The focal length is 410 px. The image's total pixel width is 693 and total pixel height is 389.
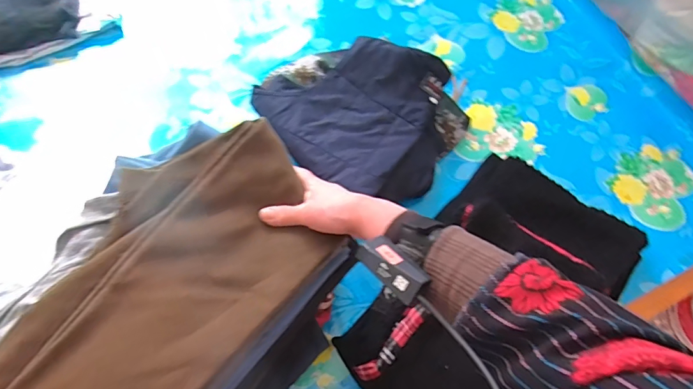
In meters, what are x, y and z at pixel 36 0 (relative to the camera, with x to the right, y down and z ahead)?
(-0.608, -0.381, 0.795)

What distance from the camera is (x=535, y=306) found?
314 millimetres

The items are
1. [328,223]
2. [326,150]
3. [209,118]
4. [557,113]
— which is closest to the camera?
[328,223]

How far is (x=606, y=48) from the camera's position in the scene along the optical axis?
3.148 feet

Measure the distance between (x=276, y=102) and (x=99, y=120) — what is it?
1.203 ft

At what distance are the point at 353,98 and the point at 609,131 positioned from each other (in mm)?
575

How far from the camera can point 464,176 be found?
2.607 feet

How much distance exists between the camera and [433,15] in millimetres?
968

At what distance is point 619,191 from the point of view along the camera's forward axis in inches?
32.24

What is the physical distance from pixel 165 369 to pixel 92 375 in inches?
2.61

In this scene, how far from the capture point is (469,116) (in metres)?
0.864

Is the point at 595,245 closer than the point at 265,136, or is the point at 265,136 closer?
the point at 265,136

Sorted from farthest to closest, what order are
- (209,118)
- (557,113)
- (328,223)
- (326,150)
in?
(557,113) → (209,118) → (326,150) → (328,223)

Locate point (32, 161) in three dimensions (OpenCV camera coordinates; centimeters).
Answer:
(-56.2, -6.0, 72.7)

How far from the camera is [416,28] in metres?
0.940

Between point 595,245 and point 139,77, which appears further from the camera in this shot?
point 139,77

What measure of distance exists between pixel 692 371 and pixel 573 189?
645 millimetres

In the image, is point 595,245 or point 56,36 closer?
point 595,245

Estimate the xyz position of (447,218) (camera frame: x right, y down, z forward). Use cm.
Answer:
(17.6, 4.2, 70.5)

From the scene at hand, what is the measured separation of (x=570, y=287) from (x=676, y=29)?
75.8cm

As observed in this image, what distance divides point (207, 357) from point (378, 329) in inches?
11.63

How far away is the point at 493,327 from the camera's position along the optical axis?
0.323m

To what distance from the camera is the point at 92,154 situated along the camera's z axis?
759mm
